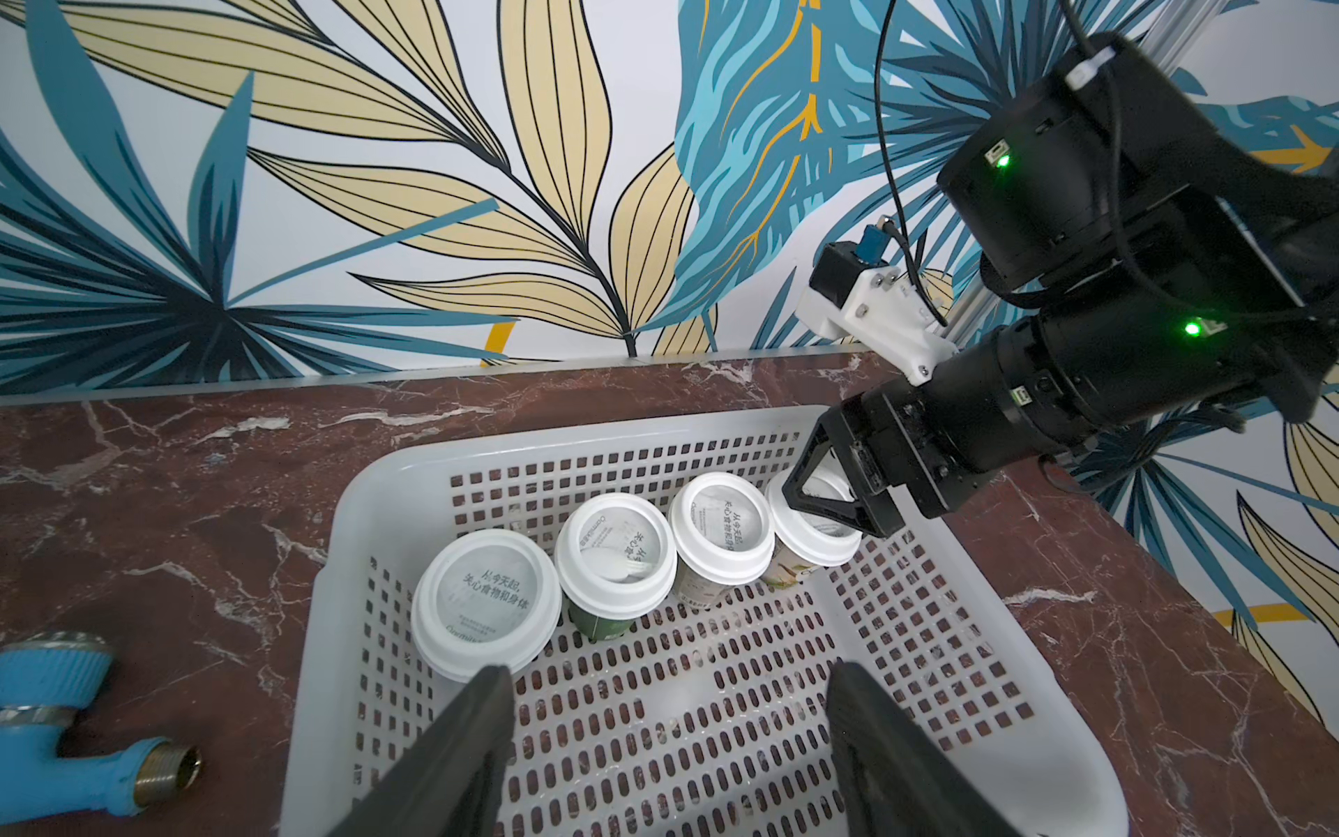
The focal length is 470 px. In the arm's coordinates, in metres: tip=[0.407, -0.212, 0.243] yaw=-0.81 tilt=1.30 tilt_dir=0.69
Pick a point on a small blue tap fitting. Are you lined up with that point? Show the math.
Small blue tap fitting: pixel (118, 777)
Going straight down, the gripper lands: below the picture
Offset right in the picture ≈ -0.197 m
Offset up in the picture ≈ 0.015 m
Picture right, in the arm's axes = (cos(yaw), sin(yaw)) = (cos(-0.81), sin(-0.81)) = (0.689, -0.724)
Picture up, in the arm's axes = (-sin(yaw), cos(yaw)) = (0.724, 0.689)
Move = offset right × picture right + offset up × picture up = -0.197 × (0.689, -0.724) + 0.015 × (0.724, 0.689) = (-0.125, 0.153) m
New position = tip + move = (0.407, -0.212) + (-0.125, 0.153) = (0.282, -0.059) m
Distance to move = √((-0.125)² + 0.153²) = 0.198 m
Lined up (within 0.02 m)? 0.198 ≥ 0.02, so no
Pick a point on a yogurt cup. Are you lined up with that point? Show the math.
Yogurt cup: pixel (718, 510)
Going straight down, the gripper lands: below the picture
Offset right in the picture ≈ 0.073 m
Offset up in the picture ≈ 0.157 m
Picture right, in the arm's axes = (cos(yaw), sin(yaw)) = (cos(-0.81), sin(-0.81)) = (0.689, -0.724)
Picture up, in the arm's axes = (-sin(yaw), cos(yaw)) = (0.724, 0.689)
Move = offset right × picture right + offset up × picture up = 0.073 × (0.689, -0.724) + 0.157 × (0.724, 0.689) = (0.164, 0.055) m
New position = tip + move = (0.407, -0.212) + (0.164, 0.055) = (0.571, -0.157) m
Distance to move = √(0.164² + 0.055²) = 0.173 m
Lined up (within 0.02 m)? 0.173 ≥ 0.02, so no
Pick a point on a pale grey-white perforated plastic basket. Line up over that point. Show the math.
Pale grey-white perforated plastic basket: pixel (671, 722)
Going straight down, the gripper lands: below the picture
Offset right in the picture ≈ 0.061 m
Offset up in the picture ≈ 0.057 m
Picture right, in the arm's axes = (cos(yaw), sin(yaw)) = (cos(-0.81), sin(-0.81)) = (0.689, -0.724)
Picture up, in the arm's axes = (-sin(yaw), cos(yaw)) = (0.724, 0.689)
Move = offset right × picture right + offset up × picture up = 0.061 × (0.689, -0.724) + 0.057 × (0.724, 0.689) = (0.083, -0.005) m
New position = tip + move = (0.407, -0.212) + (0.083, -0.005) = (0.490, -0.217) m
Distance to move = √(0.083² + (-0.005)²) = 0.083 m
Lined up already (within 0.02 m)? 0.083 ≥ 0.02, so no
